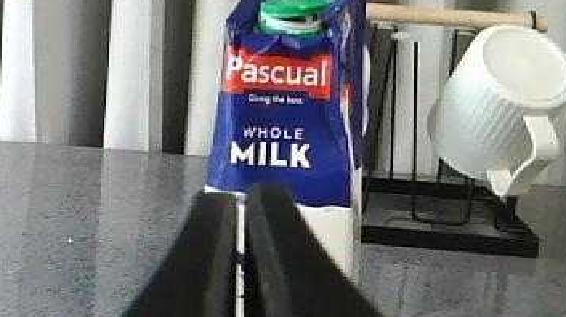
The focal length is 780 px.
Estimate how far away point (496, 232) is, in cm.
61.7
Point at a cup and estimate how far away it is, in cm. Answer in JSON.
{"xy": [501, 100], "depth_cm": 54.9}
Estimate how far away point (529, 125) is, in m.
0.542
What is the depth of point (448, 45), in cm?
70.1
